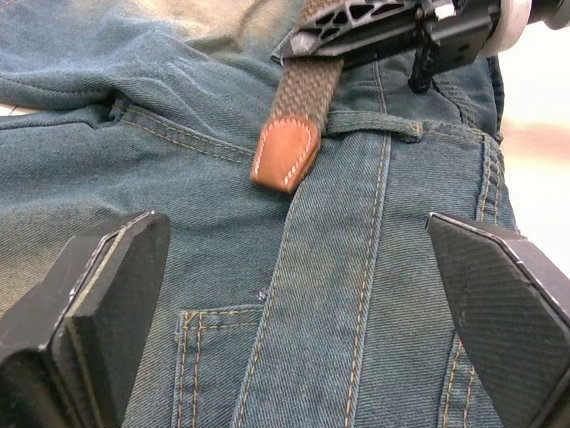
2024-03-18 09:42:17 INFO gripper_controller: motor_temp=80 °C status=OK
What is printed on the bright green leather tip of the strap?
The leather tip is reddish-brown rather than bright green, and no print is visible on it.
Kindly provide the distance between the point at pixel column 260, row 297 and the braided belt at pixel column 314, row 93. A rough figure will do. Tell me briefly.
Just about 11 centimeters.
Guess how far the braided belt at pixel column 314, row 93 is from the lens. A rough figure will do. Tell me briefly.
Looks like 20 centimeters.
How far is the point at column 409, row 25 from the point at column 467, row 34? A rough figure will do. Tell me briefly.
They're about 3 centimeters apart.
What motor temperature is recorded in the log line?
80 °C
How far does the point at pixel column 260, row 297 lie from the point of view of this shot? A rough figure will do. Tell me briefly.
18 centimeters.
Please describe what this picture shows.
A brown woven belt with a leather tip lies over blue denim clothing, with part of a black mechanical device at the upper right and two dark gripper fingers at the lower edges of the view.
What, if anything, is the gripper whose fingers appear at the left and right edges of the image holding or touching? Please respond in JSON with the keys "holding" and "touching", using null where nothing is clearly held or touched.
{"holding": null, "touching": null}
